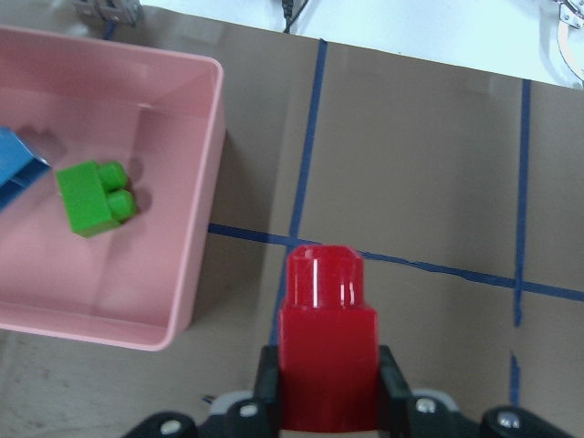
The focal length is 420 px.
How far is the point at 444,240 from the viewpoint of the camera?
1.448 feet

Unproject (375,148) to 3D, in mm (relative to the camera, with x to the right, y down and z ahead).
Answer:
(89, -77, 461)

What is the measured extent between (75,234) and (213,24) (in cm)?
27.9

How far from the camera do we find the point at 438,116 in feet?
1.549

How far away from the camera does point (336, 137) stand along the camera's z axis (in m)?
0.462

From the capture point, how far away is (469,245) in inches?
17.37

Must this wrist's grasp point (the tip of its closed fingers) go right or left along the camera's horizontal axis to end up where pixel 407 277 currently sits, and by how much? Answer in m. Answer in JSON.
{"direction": "right", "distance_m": 0.104}

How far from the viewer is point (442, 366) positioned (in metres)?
0.414

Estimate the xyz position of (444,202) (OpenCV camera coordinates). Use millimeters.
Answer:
(160, -18, 451)

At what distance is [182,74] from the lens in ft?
1.266

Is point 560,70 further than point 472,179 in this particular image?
Yes

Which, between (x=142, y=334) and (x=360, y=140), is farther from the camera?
(x=360, y=140)

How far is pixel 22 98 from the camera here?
455 millimetres

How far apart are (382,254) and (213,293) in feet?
0.578

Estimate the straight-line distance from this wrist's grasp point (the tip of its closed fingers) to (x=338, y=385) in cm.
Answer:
3.0

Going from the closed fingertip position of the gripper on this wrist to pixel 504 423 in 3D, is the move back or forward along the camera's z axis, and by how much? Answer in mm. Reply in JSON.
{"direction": "back", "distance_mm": 58}

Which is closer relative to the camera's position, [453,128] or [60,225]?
[60,225]

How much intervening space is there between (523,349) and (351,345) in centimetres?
36.7

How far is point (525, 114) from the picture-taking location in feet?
1.564

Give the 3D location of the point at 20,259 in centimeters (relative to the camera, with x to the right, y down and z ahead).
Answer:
(-27.2, 4.0, 42.0)

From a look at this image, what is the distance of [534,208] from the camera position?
1.486 ft

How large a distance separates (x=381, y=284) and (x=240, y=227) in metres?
0.155

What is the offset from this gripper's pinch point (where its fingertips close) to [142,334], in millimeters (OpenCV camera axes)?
(-138, 39, 195)

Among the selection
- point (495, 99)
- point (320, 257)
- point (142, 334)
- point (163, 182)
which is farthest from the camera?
point (495, 99)

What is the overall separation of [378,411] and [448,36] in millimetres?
567

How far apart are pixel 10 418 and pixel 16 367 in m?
0.046

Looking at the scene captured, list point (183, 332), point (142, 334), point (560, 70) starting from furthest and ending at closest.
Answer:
1. point (560, 70)
2. point (183, 332)
3. point (142, 334)
